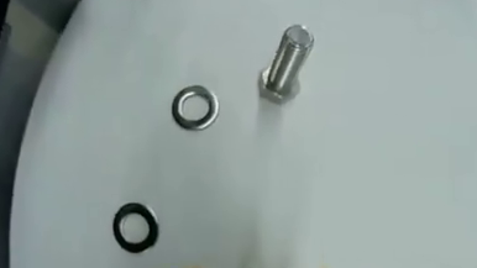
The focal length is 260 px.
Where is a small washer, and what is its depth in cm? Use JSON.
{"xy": [192, 92], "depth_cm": 19.4}
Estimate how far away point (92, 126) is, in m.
0.18
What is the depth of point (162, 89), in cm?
19.2
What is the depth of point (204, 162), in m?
0.18
